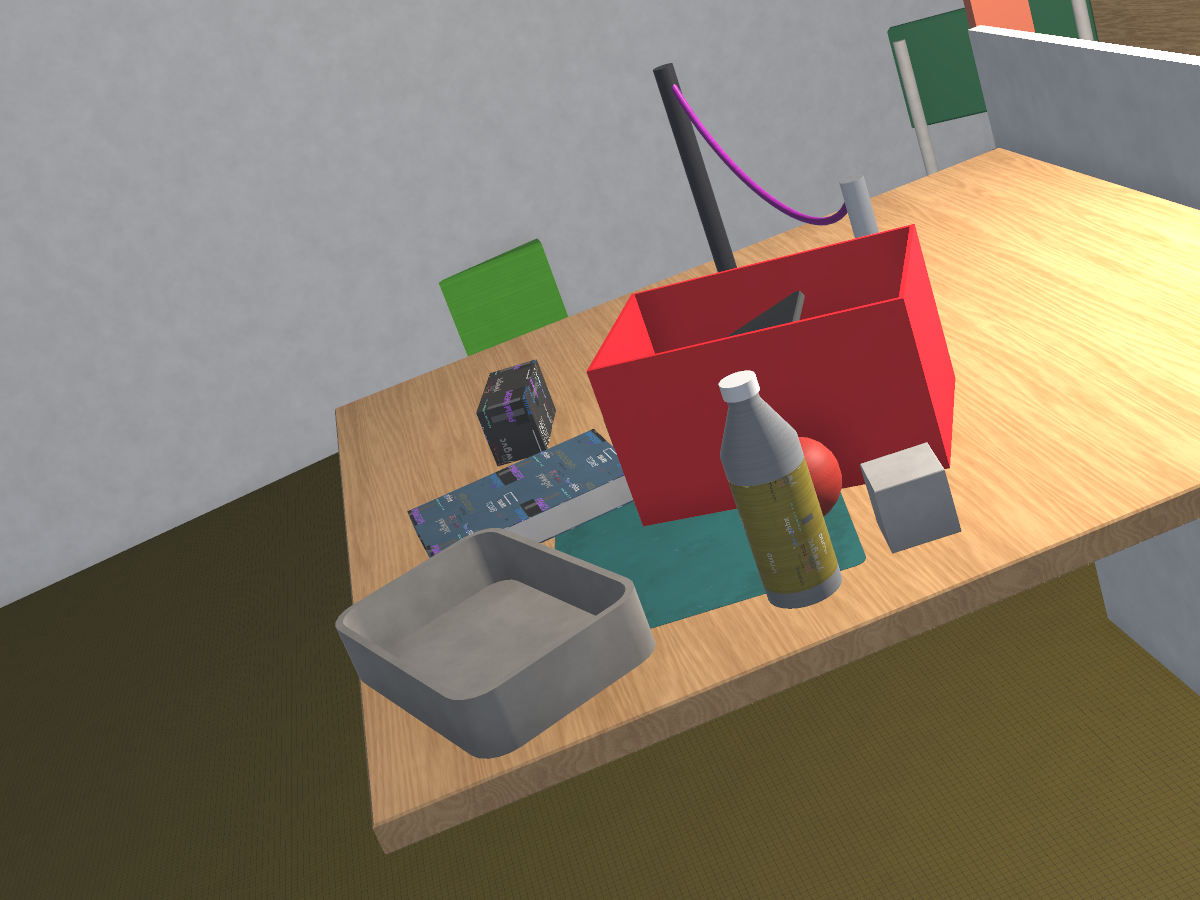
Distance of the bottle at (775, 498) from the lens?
3.9 ft
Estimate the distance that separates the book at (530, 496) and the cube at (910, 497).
1.5 ft
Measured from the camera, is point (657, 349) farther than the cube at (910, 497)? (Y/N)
Y
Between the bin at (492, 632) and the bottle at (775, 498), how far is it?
1.1 ft
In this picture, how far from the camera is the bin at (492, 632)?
4.5 ft
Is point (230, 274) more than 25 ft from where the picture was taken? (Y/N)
N
